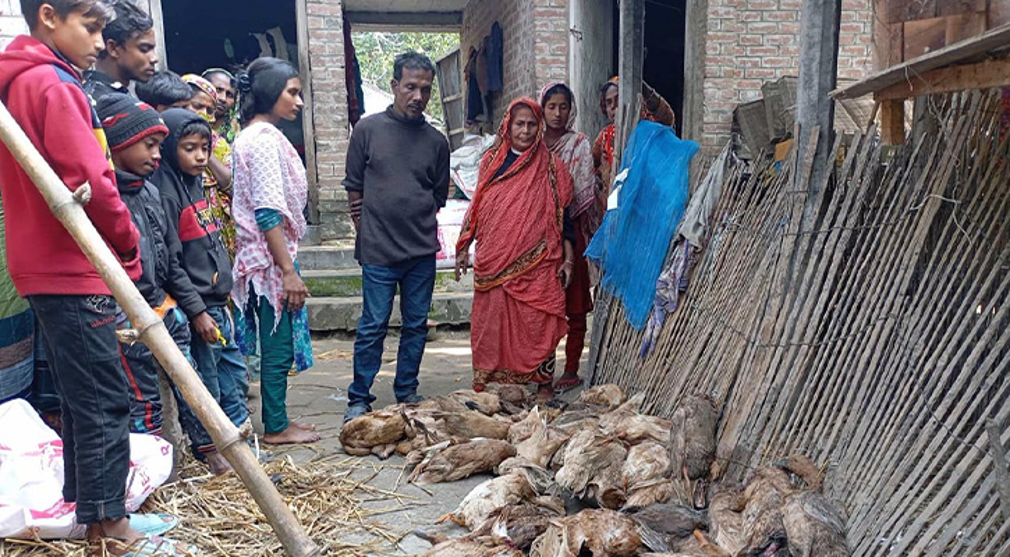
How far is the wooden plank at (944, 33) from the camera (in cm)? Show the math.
Endpoints: (903, 42), (984, 14)
True size ≈ 28.9 cm
Size in pixels = √((984 - 903)² + (42 - 14)²) = 86 px
Focal length ≈ 770 px
Depth = focal length · true size / size in pixels = 770 · 28.9 / 86 = 258.8 cm
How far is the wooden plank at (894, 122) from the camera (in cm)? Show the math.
Endpoints: (892, 99), (893, 145)
True size ≈ 19.3 cm
Size in pixels = √((893 - 892)² + (145 - 99)²) = 46 px
Depth = focal length · true size / size in pixels = 770 · 19.3 / 46 = 323.1 cm
